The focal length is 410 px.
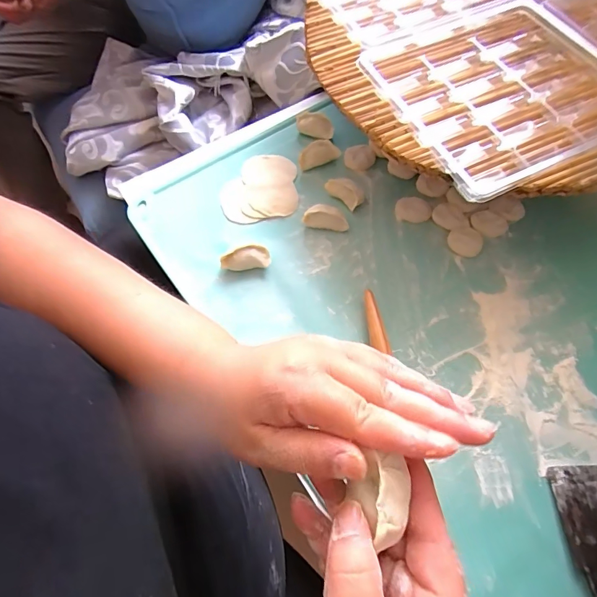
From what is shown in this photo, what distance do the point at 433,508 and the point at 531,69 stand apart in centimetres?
44.5

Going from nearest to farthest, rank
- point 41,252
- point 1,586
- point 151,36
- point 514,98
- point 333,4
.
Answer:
point 1,586, point 41,252, point 514,98, point 333,4, point 151,36

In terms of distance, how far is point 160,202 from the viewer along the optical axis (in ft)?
1.66

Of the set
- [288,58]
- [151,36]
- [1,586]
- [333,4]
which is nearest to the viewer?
[1,586]

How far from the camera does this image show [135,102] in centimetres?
69.5

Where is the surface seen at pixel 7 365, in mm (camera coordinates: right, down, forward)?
(-128, 29, 178)

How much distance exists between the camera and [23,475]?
0.15 meters

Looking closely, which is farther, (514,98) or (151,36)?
(151,36)

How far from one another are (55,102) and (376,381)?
0.96 m

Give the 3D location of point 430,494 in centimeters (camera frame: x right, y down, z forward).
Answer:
(6.0, 8.9, 18.5)

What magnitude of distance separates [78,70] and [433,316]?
0.85 metres

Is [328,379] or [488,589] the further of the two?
[488,589]

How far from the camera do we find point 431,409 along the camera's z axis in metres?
0.18

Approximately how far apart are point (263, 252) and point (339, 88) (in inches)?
7.41

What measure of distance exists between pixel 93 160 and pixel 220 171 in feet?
1.04

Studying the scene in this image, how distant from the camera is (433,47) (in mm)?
436

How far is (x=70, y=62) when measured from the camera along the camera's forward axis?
808 mm

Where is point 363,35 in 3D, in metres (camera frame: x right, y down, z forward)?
(0.072, -0.293, 0.453)

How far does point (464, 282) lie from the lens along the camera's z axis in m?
0.45

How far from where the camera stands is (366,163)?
52.4cm

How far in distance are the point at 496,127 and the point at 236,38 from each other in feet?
1.90

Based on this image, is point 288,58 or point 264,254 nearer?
point 264,254

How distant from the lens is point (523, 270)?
1.500 ft
